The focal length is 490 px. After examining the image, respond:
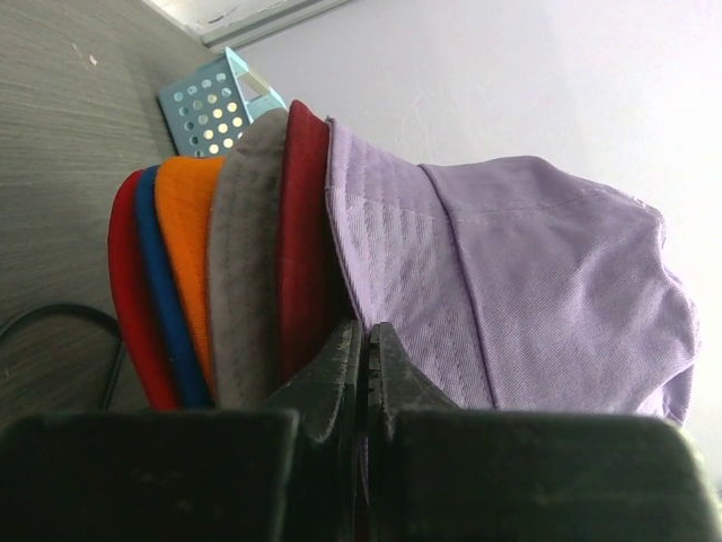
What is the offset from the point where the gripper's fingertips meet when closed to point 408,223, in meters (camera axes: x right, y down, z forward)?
(0.017, -0.035, 0.016)

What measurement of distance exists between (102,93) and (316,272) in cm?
33.4

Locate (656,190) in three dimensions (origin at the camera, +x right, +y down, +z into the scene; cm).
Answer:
(46.6, -12.7, 75.9)

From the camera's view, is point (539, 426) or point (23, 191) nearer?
point (539, 426)

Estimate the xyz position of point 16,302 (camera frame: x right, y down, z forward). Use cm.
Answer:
(-16.8, 1.5, 23.7)

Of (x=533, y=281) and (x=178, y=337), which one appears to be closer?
(x=178, y=337)

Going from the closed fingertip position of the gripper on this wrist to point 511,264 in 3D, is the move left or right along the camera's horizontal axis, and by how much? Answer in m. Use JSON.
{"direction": "right", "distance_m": 0.053}

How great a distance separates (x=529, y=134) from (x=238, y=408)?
74.4cm

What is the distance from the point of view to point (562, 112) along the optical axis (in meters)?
0.752

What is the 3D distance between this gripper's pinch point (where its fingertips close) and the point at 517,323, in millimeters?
53

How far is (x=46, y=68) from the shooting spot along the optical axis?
322 millimetres

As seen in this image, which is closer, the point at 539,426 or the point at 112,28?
the point at 539,426

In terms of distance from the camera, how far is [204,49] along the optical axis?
2.249ft

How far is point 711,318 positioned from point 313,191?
872 mm

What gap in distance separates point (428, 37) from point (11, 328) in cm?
70.1

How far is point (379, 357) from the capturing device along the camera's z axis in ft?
0.354

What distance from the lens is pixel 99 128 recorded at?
361mm

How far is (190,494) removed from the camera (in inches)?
1.22

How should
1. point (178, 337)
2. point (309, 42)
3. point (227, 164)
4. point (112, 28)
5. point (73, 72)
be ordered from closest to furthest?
1. point (178, 337)
2. point (227, 164)
3. point (73, 72)
4. point (112, 28)
5. point (309, 42)

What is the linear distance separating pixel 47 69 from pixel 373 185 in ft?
0.937

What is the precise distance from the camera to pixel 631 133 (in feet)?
2.458

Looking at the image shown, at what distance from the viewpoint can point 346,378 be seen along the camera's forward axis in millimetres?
96

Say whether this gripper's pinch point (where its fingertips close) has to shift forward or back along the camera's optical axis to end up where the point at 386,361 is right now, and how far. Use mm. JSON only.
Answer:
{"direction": "back", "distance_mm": 44}

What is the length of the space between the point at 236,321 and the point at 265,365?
0.048ft

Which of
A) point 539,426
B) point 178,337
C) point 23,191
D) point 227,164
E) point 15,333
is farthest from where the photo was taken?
point 23,191

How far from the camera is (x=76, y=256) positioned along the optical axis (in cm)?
28.9

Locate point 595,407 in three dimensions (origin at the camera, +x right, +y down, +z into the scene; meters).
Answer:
(0.078, 0.045, 0.160)
